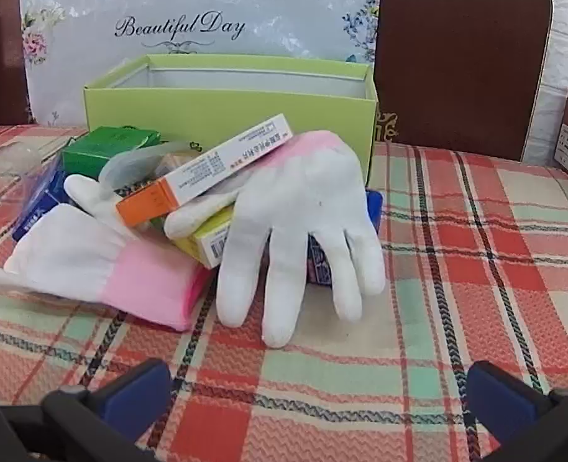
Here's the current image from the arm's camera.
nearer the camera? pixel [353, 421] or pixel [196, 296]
Pixel [353, 421].
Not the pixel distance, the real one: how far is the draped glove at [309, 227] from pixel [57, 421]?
0.207 meters.
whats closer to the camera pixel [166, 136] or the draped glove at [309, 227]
The draped glove at [309, 227].
